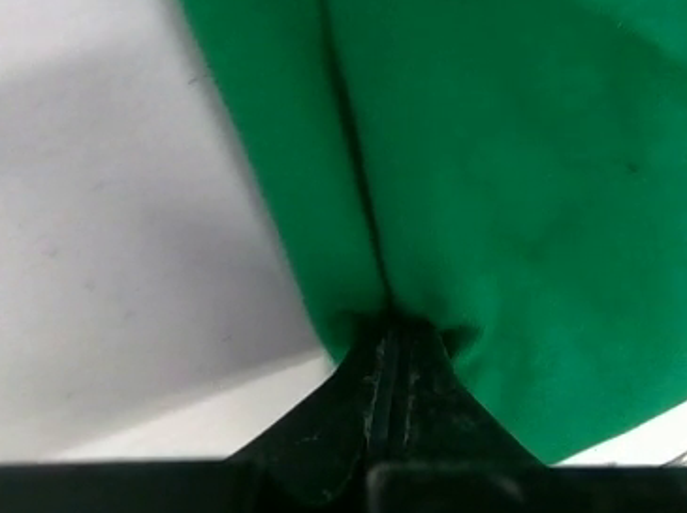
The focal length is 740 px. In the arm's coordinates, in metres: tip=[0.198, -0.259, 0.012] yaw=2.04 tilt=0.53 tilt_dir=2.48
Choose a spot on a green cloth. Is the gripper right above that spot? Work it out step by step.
Green cloth: at (652, 40)
Spot straight below the gripper: (396, 316)
Offset right in the image ≈ 0.034 m
Offset up in the image ≈ 0.061 m
Image right, in the arm's axes = (cos(yaw), sin(yaw)) = (cos(2.04), sin(2.04)) = (-0.452, 0.892)
Image up, in the arm's axes = (-sin(yaw), cos(yaw)) = (-0.892, -0.452)
Move = offset right × image right + offset up × image up = 0.034 × (-0.452, 0.892) + 0.061 × (-0.892, -0.452) = (-0.070, 0.003) m
New position = tip + move = (0.198, -0.259) + (-0.070, 0.003) = (0.128, -0.256) m
Length of the move = √((-0.070)² + 0.003²) = 0.070 m
Lined up (within 0.02 m)? 0.070 ≥ 0.02, so no
